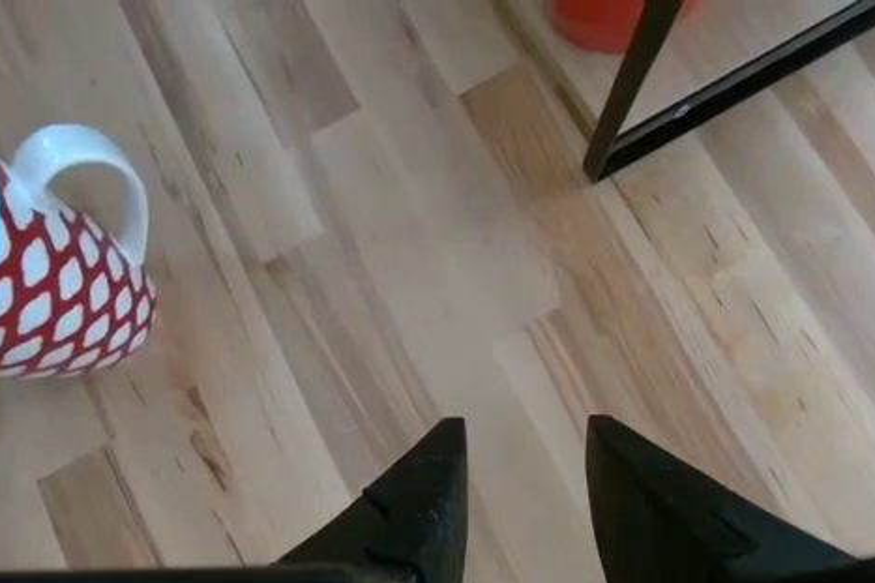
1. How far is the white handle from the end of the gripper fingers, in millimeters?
200 mm
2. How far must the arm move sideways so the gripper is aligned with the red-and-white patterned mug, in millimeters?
left: 165 mm
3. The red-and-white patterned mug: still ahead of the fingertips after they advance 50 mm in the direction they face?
yes
